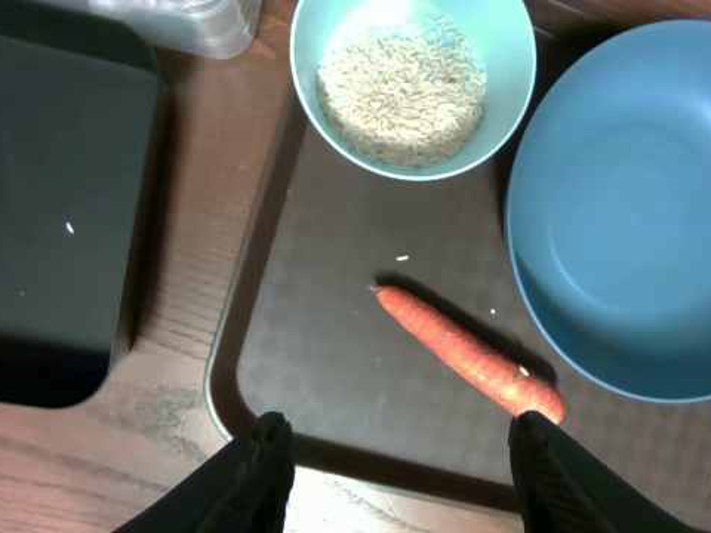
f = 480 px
> If the carrot were slid straight up to the top edge of the photo, would it still be in the right half?
yes
> To close the horizontal gap between the carrot and the gripper by moving only the gripper, should it be shifted right or left?
right
